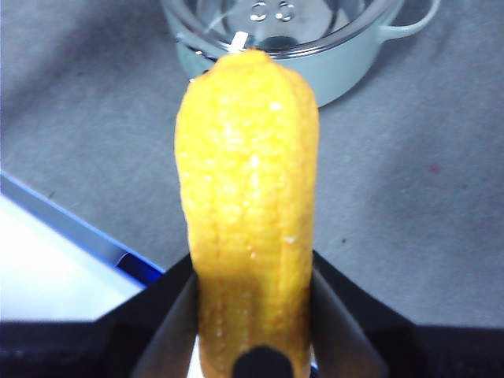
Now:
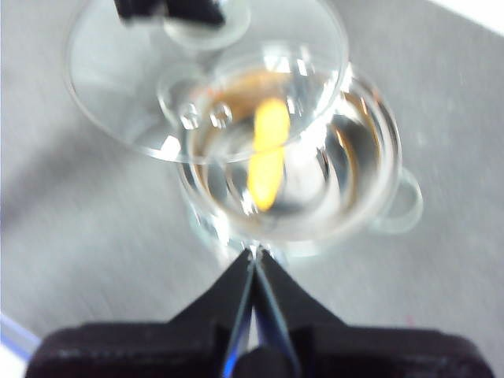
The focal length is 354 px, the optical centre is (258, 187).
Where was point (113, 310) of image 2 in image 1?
[121, 171]
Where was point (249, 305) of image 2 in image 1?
on the gripper
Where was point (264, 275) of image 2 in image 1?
on the gripper
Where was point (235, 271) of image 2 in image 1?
on the gripper
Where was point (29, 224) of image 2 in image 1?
[35, 96]
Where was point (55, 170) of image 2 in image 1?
[55, 44]
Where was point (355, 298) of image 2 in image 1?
[369, 148]
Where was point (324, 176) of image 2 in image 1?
[331, 16]
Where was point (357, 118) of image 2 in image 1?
out of view
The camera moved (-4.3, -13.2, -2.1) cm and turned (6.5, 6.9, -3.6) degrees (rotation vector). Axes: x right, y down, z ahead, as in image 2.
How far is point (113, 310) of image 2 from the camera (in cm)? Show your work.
In image 1: (121, 171)
Lens distortion: small
Without the rotation = (121, 171) rotated by (-6.5, -6.9, 3.6) degrees = (69, 201)
Parallax in y = 201 - 310 = -109 px
Pixels from centre = 201 - 187 = 14 px
Depth = (focal length * move down - pixels from centre * move ahead) / parallax = (354 * (-13.2) - 14 * (-2.1)) / (-109) = (-4672.8 - (-29.4)) / (-109) = -4643.4 / (-109) = 42.6 cm
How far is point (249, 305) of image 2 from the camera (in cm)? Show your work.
In image 1: it moves with the camera, so can't triangulate
Estimated depth ~ 10.7 cm
